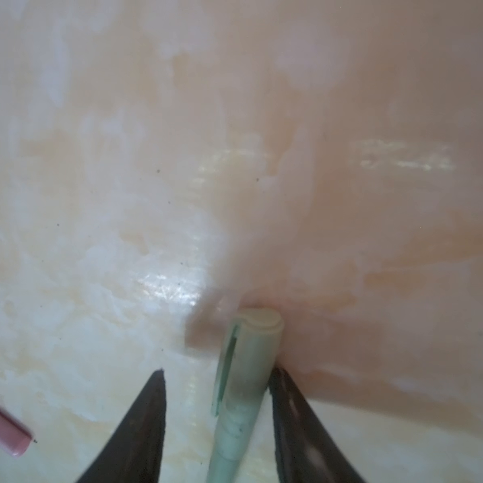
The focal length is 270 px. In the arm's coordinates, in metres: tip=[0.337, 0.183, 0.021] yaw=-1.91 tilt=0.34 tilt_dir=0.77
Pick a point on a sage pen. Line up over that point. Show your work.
Sage pen: at (230, 445)
Where the gripper would land: (219, 369)
Offset right in the image ≈ 0.005 m
Offset up in the image ≈ -0.027 m
Image right, in the arm's axes = (cos(yaw), sin(yaw)) = (cos(-1.91), sin(-1.91)) = (-0.333, -0.943)
Image up, in the arm's axes = (-sin(yaw), cos(yaw)) = (0.943, -0.333)
Move = offset right * image right + offset up * image up = 0.005 * (-0.333, -0.943) + (-0.027) * (0.943, -0.333) = (-0.027, 0.004) m
Target = tip + move = (0.337, 0.183) + (-0.027, 0.004) = (0.310, 0.187) m
Length of the move = sqrt((-0.027)^2 + 0.004^2) = 0.027 m
Lined up before the move (within 0.02 m)? 0.027 >= 0.02, so no
